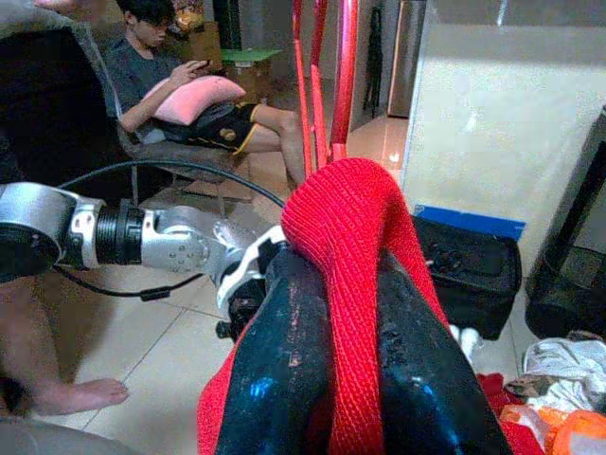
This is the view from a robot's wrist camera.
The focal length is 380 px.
**Question:** For the point at (87, 417) and the point at (329, 228), how much farther from the camera is the first? No need to be exact.
**Answer:** 95 cm

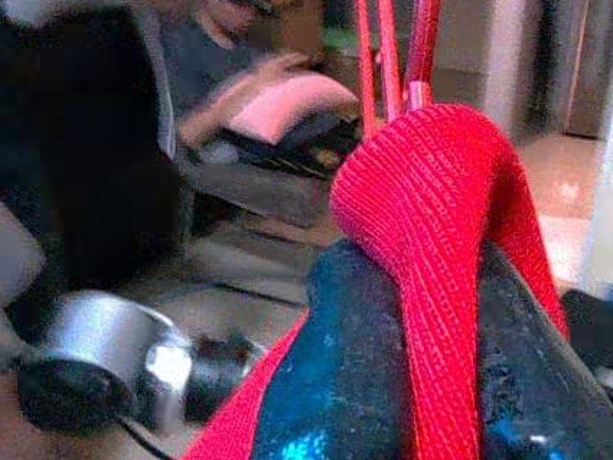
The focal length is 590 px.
**Question:** For the point at (150, 374) and the point at (361, 277), how much farther from the camera is the first? No need to be exact.
**Answer:** 28 cm

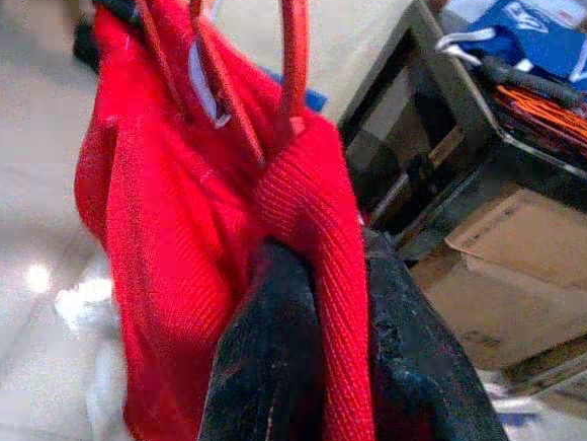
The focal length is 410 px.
**Question:** For the point at (536, 386) and the point at (431, 239), how much farther from the camera is the first? No need to be exact.
**Answer:** 18 cm

